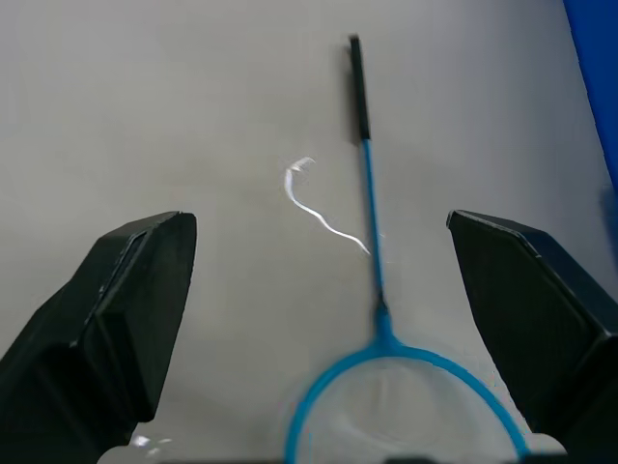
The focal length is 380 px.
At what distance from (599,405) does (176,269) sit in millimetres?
80

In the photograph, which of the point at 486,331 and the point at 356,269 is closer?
the point at 486,331

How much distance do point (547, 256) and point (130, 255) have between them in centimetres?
7.3

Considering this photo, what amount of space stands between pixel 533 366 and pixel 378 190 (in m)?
0.08

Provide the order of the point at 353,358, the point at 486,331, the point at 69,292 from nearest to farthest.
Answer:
the point at 69,292, the point at 486,331, the point at 353,358

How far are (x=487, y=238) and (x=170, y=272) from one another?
0.223 feet

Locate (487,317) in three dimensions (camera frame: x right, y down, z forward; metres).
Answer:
(0.039, 0.019, 0.083)

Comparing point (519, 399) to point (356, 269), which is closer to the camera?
point (519, 399)

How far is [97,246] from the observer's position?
0.229 feet

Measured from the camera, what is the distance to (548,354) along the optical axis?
0.213 feet

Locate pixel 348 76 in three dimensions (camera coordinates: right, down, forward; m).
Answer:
(0.015, -0.060, 0.147)

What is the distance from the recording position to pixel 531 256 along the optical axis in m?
0.07

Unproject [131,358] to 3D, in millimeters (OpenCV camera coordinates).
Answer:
(-30, 21, 64)

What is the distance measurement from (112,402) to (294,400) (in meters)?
0.07

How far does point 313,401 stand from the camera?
0.12m

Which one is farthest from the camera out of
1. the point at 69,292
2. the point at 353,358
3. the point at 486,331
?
the point at 353,358

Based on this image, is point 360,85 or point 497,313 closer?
point 497,313

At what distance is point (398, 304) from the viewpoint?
0.13m

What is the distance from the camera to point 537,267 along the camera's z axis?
66 mm

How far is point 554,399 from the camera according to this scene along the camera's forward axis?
64 millimetres

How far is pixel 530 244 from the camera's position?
0.07m

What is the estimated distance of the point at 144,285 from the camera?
67mm

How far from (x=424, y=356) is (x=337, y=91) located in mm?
101
